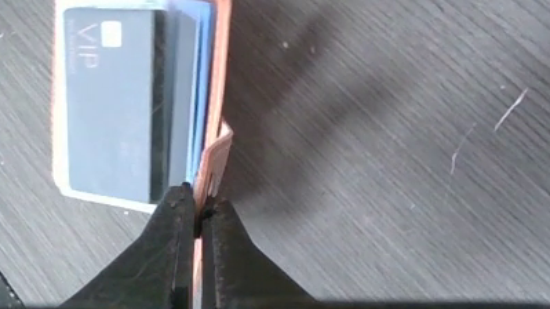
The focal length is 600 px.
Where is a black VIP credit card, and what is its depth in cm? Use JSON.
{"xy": [110, 36], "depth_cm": 26.2}
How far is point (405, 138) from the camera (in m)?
0.219
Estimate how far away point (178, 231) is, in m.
0.114
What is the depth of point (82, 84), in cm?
27.4
